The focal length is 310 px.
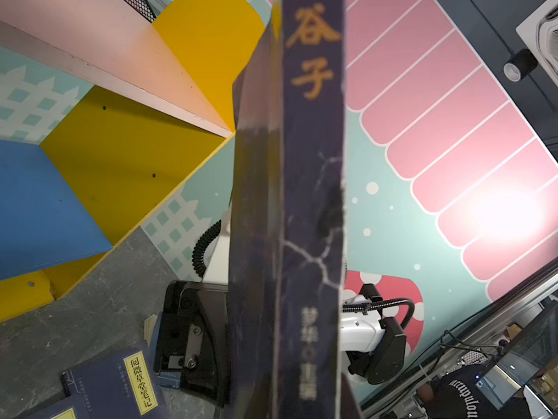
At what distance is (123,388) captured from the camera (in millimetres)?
518

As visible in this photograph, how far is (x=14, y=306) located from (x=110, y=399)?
0.629ft

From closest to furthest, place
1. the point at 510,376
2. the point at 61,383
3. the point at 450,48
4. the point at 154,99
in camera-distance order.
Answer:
the point at 154,99
the point at 61,383
the point at 510,376
the point at 450,48

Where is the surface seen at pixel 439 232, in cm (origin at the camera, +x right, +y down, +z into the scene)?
(41.6, 5.5, 75.8)

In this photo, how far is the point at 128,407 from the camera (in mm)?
508

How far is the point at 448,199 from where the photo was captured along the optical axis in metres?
0.748

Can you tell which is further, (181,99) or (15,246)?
(15,246)

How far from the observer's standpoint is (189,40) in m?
0.475

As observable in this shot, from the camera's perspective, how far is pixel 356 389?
2.694 feet

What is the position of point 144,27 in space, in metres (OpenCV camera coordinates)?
(-0.178, -0.228, 0.433)

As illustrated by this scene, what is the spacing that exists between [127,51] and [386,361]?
0.457 metres

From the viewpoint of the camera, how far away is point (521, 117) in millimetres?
701

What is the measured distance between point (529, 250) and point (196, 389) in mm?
861

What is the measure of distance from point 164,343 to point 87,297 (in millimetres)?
483

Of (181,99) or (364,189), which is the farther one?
(364,189)

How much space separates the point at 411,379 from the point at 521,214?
1.591 ft

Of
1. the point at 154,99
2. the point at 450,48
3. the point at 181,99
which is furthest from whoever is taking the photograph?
the point at 450,48

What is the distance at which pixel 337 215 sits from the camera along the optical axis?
2.29 inches

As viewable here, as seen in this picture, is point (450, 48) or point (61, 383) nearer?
point (61, 383)

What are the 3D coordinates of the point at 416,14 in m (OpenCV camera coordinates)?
(0.340, -0.445, 0.734)

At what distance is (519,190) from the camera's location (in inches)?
28.11

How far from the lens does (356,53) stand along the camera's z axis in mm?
769

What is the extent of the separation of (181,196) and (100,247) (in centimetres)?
40.2
